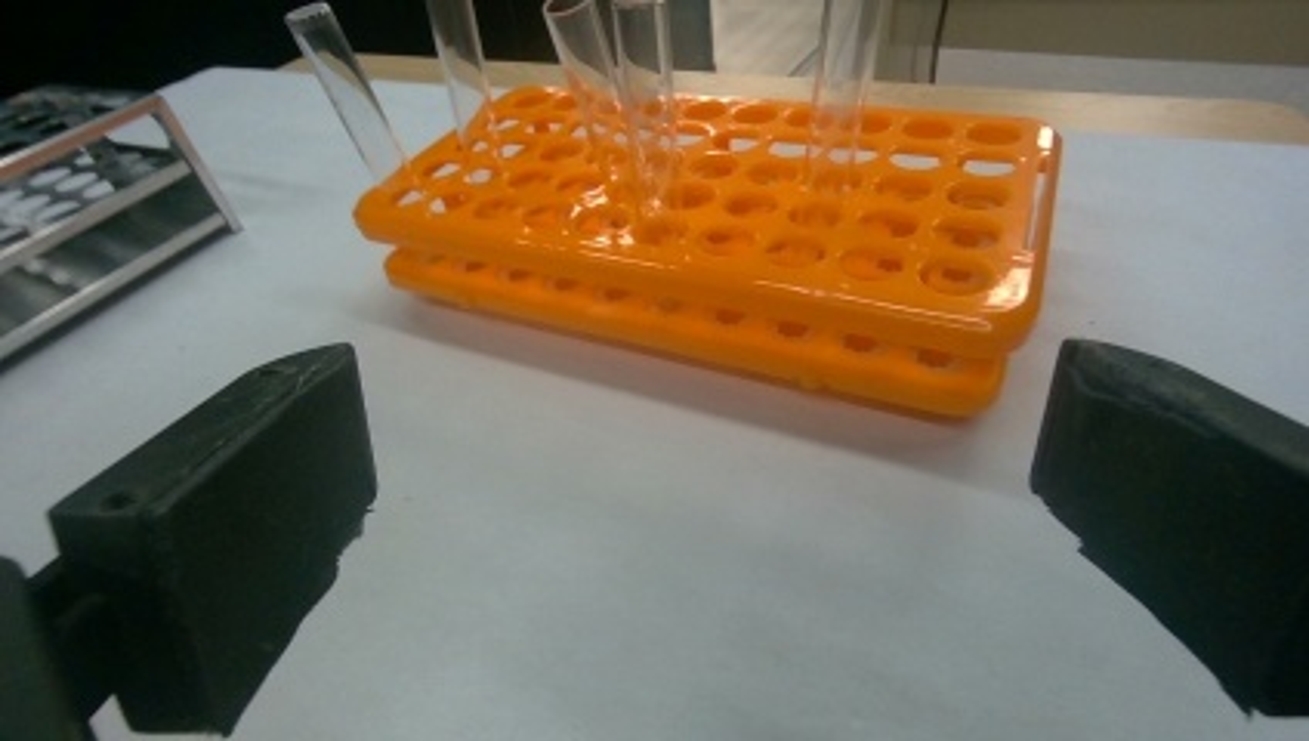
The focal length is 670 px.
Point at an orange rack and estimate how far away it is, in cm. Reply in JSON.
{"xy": [856, 294], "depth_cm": 18.7}
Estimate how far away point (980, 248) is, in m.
0.196
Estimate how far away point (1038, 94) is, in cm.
41.0
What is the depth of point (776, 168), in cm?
24.3
